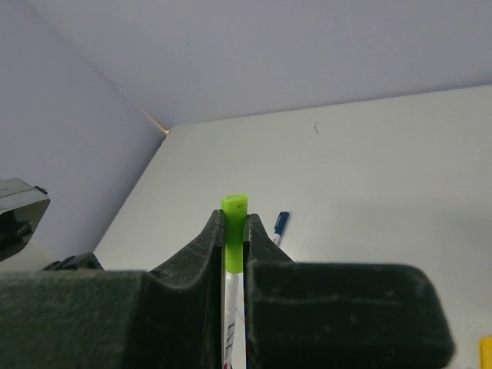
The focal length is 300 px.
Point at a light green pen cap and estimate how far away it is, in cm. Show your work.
Location: (234, 204)
Edges: (234, 194), (234, 272)
Size in pixels = 272 - 194 = 78 px
Real size ≈ 3.7 cm
Depth = focal length · real size / size in pixels = 300 · 3.7 / 78 = 14.2 cm
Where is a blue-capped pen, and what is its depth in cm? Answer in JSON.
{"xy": [279, 228], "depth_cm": 48.0}
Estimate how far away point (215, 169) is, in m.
0.666
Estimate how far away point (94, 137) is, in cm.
76.9
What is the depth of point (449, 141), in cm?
42.8
